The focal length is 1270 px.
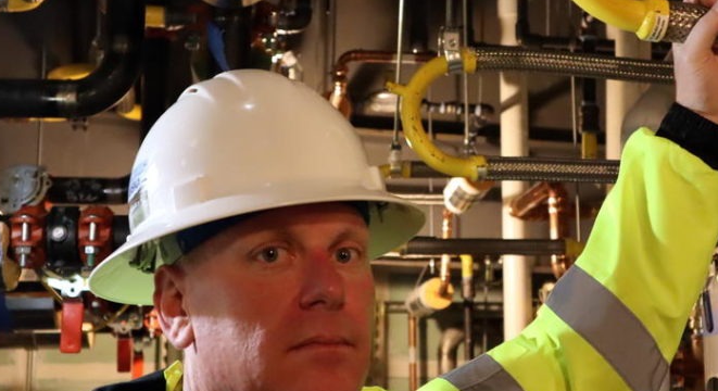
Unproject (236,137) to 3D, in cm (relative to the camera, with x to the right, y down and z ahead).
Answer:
(-11, -5, 120)

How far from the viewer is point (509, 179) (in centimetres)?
229

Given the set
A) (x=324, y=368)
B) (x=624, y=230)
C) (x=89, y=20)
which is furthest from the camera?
(x=89, y=20)

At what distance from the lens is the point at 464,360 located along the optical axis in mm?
6603

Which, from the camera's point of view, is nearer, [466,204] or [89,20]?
[466,204]

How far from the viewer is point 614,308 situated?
126 cm

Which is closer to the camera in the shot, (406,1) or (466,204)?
(466,204)

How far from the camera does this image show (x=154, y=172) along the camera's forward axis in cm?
121

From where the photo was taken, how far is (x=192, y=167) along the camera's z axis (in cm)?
119

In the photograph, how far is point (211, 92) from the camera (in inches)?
48.6

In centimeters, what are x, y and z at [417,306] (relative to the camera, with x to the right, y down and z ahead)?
(29, 54, 622)

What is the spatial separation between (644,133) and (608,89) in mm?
2000

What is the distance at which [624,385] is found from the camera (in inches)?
50.3

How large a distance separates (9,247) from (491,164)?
1.04 meters

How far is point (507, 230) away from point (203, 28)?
1736mm

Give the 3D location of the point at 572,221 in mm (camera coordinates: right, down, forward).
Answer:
(947, 114, 5567)

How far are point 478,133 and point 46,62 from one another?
187 cm

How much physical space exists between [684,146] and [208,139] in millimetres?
460

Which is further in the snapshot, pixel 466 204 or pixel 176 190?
pixel 466 204

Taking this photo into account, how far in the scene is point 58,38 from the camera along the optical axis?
5.52 metres

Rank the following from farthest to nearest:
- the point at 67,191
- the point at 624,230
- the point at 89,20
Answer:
the point at 89,20 → the point at 67,191 → the point at 624,230

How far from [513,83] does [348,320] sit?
11.7ft

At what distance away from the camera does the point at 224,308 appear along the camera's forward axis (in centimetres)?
110
